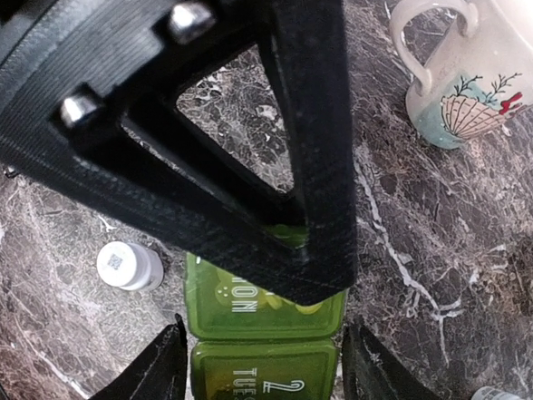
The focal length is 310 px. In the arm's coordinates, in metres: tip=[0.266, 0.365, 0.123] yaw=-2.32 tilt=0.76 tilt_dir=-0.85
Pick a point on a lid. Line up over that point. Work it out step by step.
Lid: at (296, 370)
Going straight down, the gripper lands at: (264, 340)
Gap right in the picture ≈ 0.007 m
Gap up in the picture ≈ -0.004 m
Picture right, in the arm's axes = (cos(yaw), sin(yaw)) = (cos(-2.32), sin(-2.32)) = (-0.681, -0.732)
Picture up, in the arm's axes = (-sin(yaw), cos(yaw)) = (0.732, -0.681)
Move = gap right × picture right + gap up × picture up = 0.007 × (-0.681, -0.732) + (-0.004) × (0.732, -0.681) = (-0.008, -0.002) m
Target = tip + move = (0.266, 0.365) + (-0.008, -0.002) = (0.258, 0.363) m
Distance to move = √((-0.008)² + (-0.002)²) = 0.008 m
Lined up before the move (within 0.02 m)? 0.008 < 0.02, so yes
